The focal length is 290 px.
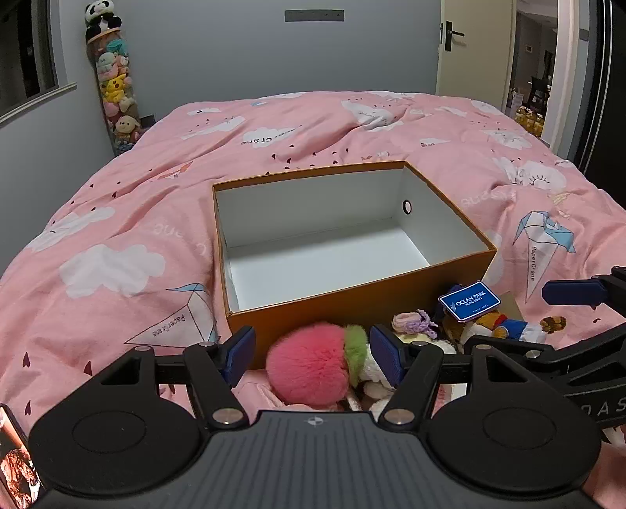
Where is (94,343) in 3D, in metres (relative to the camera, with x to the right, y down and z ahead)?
(-0.210, 0.078, 0.213)

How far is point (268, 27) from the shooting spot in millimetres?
1539

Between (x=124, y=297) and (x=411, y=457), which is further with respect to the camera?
(x=124, y=297)

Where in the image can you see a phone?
[16, 462]

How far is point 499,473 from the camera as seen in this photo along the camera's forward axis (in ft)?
0.12

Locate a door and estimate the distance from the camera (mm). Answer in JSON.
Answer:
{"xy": [473, 47], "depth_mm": 1594}

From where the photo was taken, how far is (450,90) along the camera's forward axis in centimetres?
187.0

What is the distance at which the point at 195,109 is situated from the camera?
111.9 cm

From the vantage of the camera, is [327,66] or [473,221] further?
[327,66]

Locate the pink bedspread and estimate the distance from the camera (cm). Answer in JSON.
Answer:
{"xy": [117, 219], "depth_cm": 42.8}

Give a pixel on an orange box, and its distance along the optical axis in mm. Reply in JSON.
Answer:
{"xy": [352, 302], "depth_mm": 258}

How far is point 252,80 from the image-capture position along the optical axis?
1.80m

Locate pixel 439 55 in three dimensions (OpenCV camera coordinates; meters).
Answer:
(0.964, -1.590, 1.691)

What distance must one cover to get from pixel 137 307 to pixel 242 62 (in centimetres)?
207.1

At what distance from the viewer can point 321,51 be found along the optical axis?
5.632 ft

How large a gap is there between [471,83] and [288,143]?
7.058 ft

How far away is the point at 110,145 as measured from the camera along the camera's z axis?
5.615 feet

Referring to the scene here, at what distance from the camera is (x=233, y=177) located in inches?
20.79

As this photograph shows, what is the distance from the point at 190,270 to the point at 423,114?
1111 millimetres

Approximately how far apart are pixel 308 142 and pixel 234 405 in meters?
0.68

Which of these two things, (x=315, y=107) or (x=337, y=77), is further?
(x=337, y=77)
